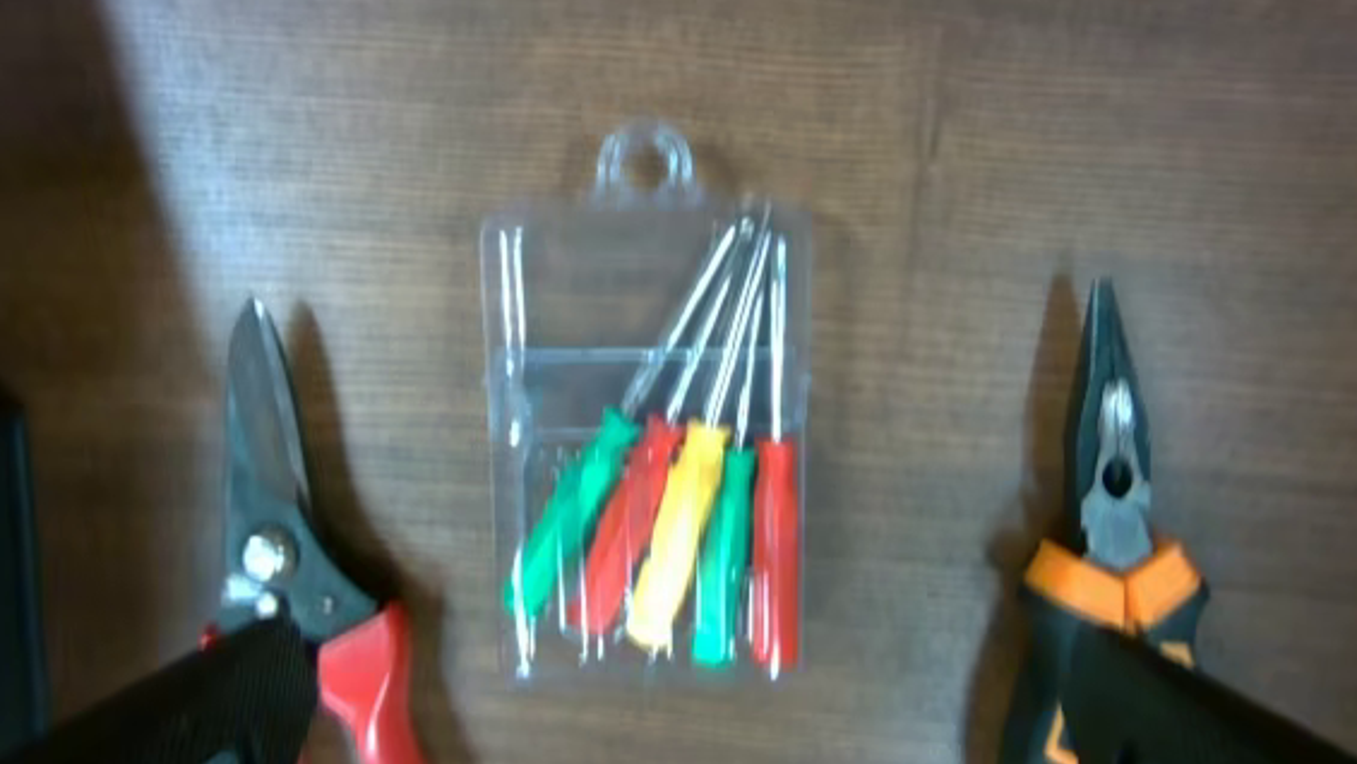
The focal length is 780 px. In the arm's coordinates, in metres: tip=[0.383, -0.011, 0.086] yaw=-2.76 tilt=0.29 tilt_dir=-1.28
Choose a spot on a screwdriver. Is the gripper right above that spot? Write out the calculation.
Screwdriver: at (700, 467)
Going straight down, the gripper lands at: (680, 474)
Error right in the picture ~ 0.004 m
Error up in the picture ~ 0.002 m
Picture right, in the arm's axes = (cos(yaw), sin(yaw)) = (cos(-2.76), sin(-2.76)) = (-0.928, -0.372)
Picture up, in the arm's axes = (-sin(yaw), cos(yaw)) = (0.372, -0.928)
Move = error right * picture right + error up * picture up = 0.004 * (-0.928, -0.372) + 0.002 * (0.372, -0.928) = (-0.003, -0.003) m
Target = tip + move = (0.383, -0.011) + (-0.003, -0.003) = (0.380, -0.014) m
Length of the move = sqrt((-0.003)**2 + (-0.003)**2) = 0.004 m
Lined up (within 0.02 m)? 0.004 < 0.02, so yes
